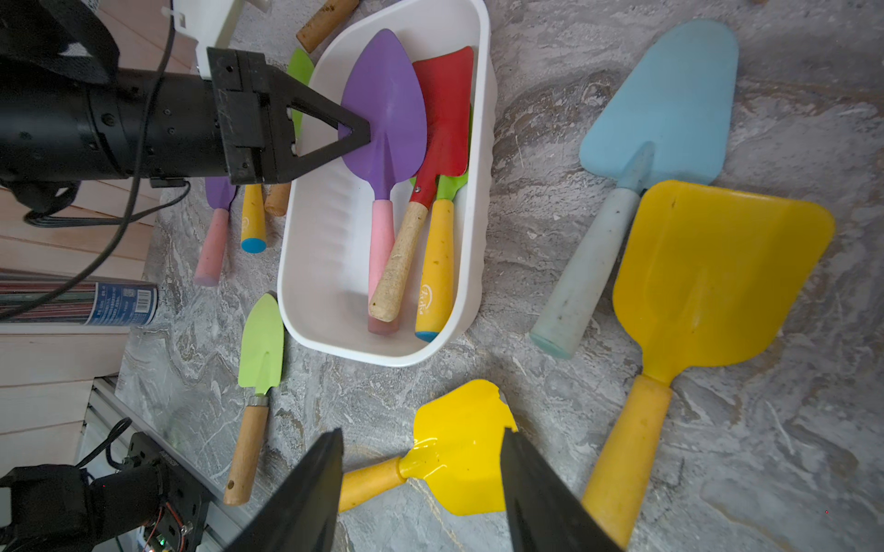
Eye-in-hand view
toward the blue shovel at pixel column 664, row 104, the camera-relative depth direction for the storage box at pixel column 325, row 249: closer
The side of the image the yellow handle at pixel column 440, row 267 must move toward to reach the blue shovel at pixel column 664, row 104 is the right.
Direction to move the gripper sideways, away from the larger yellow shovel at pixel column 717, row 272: left.
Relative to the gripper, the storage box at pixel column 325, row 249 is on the left.
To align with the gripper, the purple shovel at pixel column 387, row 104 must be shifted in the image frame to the right.
